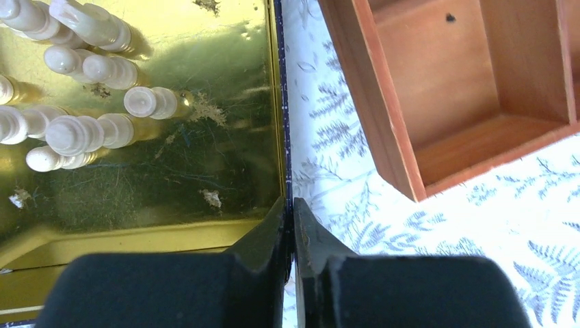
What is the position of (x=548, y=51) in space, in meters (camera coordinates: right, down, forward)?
(0.124, -0.056, 0.142)

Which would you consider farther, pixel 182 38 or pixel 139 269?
pixel 182 38

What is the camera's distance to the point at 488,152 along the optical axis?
0.153 m

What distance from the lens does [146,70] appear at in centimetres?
15.5

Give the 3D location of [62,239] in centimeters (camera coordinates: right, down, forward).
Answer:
(-13.3, 4.2, 16.9)

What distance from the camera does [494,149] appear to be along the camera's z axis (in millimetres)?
153

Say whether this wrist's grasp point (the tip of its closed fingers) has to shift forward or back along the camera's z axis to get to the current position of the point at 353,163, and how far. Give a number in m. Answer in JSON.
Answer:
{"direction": "forward", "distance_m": 0.041}

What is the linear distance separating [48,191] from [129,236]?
50 millimetres

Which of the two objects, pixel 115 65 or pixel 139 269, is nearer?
pixel 139 269

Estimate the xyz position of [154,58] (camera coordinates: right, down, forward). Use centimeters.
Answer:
(-7.3, -5.7, 15.4)

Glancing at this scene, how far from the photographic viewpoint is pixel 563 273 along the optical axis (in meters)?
0.235

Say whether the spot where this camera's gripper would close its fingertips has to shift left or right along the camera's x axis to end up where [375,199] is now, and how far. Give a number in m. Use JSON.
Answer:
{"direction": "right", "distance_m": 0.057}

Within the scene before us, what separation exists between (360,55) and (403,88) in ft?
0.173

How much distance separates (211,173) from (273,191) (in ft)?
0.122

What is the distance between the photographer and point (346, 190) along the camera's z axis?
0.639ft

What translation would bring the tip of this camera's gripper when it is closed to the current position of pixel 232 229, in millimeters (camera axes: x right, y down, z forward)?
(-35, 18, 26)

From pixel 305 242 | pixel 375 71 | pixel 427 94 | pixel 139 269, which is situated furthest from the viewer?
pixel 427 94

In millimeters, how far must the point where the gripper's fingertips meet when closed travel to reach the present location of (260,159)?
34

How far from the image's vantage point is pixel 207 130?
0.534 feet

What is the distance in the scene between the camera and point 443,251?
0.217 meters

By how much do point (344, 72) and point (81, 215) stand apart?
0.173m

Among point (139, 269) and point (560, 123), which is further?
point (560, 123)

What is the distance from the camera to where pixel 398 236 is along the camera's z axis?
0.209 m

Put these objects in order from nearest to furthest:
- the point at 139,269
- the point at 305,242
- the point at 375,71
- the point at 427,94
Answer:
1. the point at 139,269
2. the point at 305,242
3. the point at 375,71
4. the point at 427,94

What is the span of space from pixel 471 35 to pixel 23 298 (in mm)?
290

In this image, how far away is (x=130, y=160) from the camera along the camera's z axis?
0.535ft

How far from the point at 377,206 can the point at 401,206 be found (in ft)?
0.057
